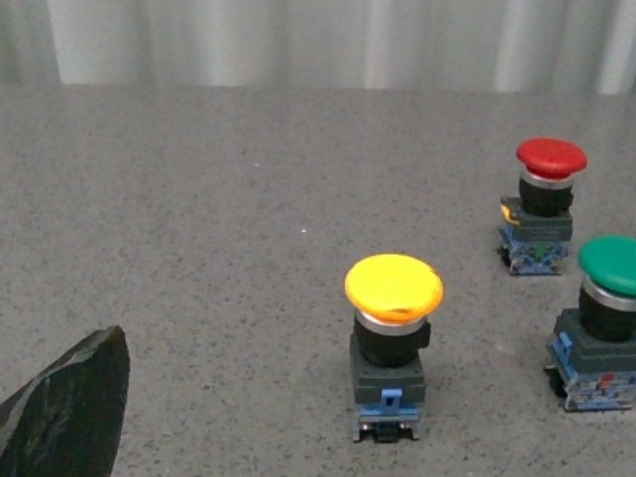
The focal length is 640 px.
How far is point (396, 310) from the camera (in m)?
0.237
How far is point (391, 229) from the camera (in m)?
0.421
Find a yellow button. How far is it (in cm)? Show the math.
Position in the image: (396, 290)
Opposite edges: (345, 288), (442, 288)
Span in the image = 442 − 345 = 97 px
True span ≈ 3.7 cm
Depth = focal length × true span ÷ span in the image = 640 × 3.7 ÷ 97 = 24.4 cm
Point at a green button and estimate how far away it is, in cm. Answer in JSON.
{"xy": [627, 266], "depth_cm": 26.1}
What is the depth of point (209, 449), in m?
0.266
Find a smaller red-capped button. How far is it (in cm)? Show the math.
Position in the image: (549, 158)
Opposite edges: (519, 159), (587, 159)
Span in the image = 587 − 519 = 68 px
True span ≈ 3.6 cm
Depth = focal length × true span ÷ span in the image = 640 × 3.6 ÷ 68 = 33.9 cm
